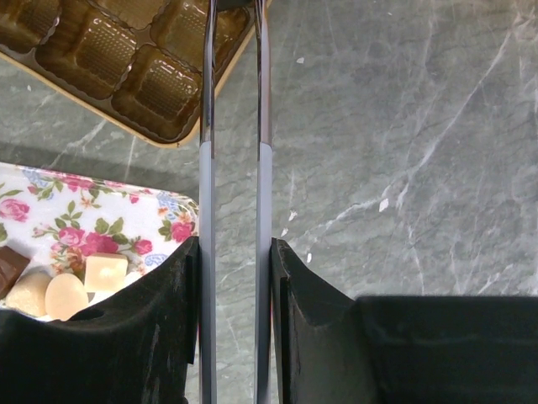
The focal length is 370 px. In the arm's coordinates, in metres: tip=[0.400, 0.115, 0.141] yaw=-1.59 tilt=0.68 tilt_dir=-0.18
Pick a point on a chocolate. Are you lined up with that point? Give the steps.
Chocolate: at (9, 263)
Where the gripper would land, going straight down: (223, 190)
Offset right in the picture ≈ -0.148 m
Offset up in the picture ≈ -0.043 m
Picture right, in the arm's axes = (cos(yaw), sin(yaw)) = (cos(-1.59), sin(-1.59)) = (-0.019, -1.000)
Picture up, in the arm's axes = (-sin(yaw), cos(yaw)) = (1.000, -0.019)
Move = offset right * picture right + offset up * picture up = -0.148 * (-0.019, -1.000) + (-0.043) * (1.000, -0.019) = (-0.040, 0.149) m
New position = tip + move = (0.400, 0.115) + (-0.040, 0.149) = (0.360, 0.264) m
Distance to move = sqrt((-0.040)^2 + 0.149^2) = 0.154 m
Lined up (within 0.02 m)? 0.154 >= 0.02, so no
